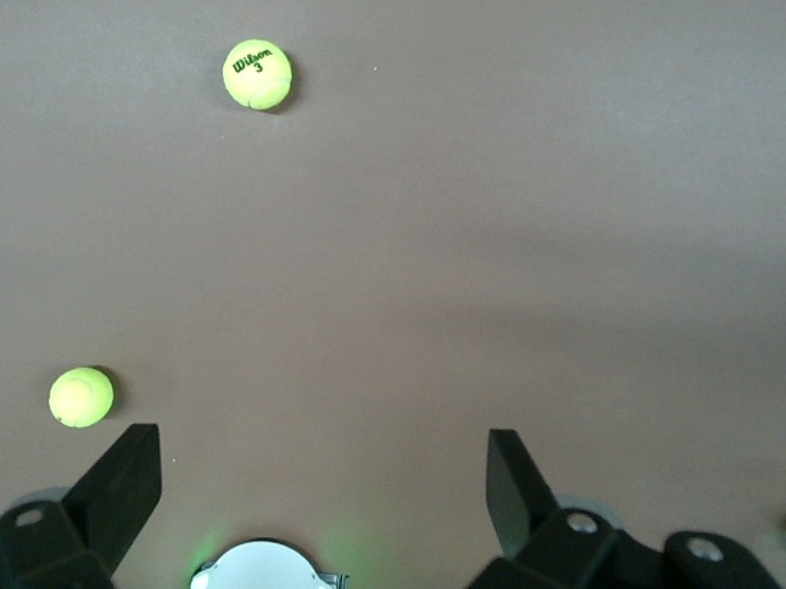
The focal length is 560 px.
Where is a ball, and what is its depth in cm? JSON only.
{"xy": [257, 68], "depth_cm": 54.5}
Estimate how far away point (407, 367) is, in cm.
67.0
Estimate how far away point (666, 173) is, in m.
0.62
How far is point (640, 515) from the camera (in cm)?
70.8
